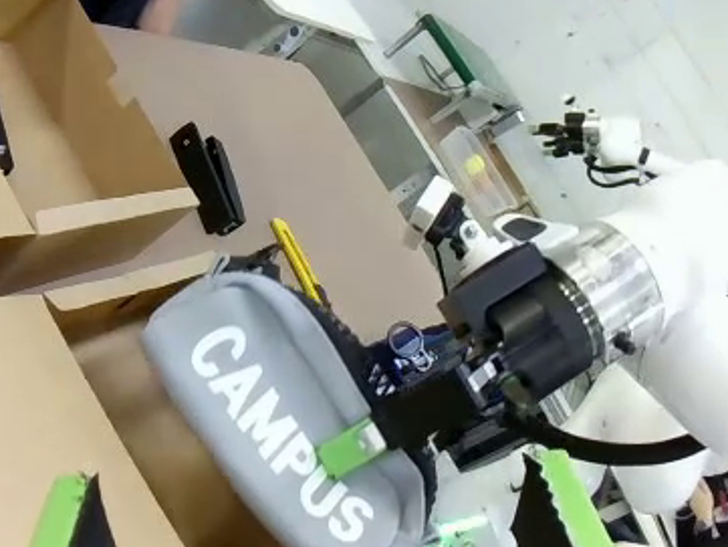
The additional distance from the camera to the point at x=569, y=186, beyond the point at x=583, y=362, is 296 cm.
In the real scene, the point at x=700, y=340 and the point at x=583, y=362 are separated by 9 cm, point to point.
Comparing how far the point at x=495, y=43 and the point at x=285, y=455 are from the camera, the farther is the point at x=495, y=43.
Looking through the camera, the point at x=515, y=71 is about 351 cm away.
